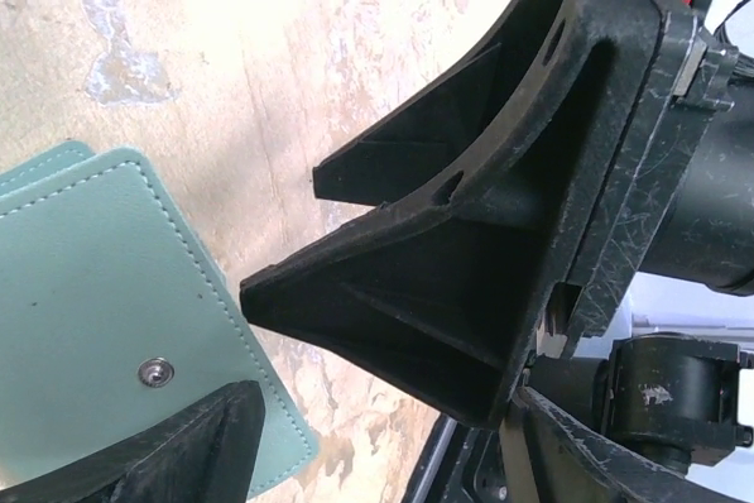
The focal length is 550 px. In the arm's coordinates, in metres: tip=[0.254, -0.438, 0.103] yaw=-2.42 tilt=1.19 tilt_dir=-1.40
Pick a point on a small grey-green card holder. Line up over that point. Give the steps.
Small grey-green card holder: pixel (54, 322)
Where the gripper would land: (379, 395)
Offset right in the image ≈ -0.064 m
Offset up in the image ≈ 0.019 m
Image right, in the arm's axes = (cos(yaw), sin(yaw)) = (cos(-2.42), sin(-2.42)) = (-0.751, -0.661)
Image up, in the arm's axes = (-sin(yaw), cos(yaw)) = (0.661, -0.751)
Move = offset right * image right + offset up * image up = -0.064 * (-0.751, -0.661) + 0.019 * (0.661, -0.751) = (0.061, 0.028) m
New position = tip + move = (0.254, -0.438) + (0.061, 0.028) = (0.315, -0.410) m
Length of the move = sqrt(0.061^2 + 0.028^2) = 0.067 m
Lined up before moving (within 0.02 m)? 0.067 >= 0.02, so no
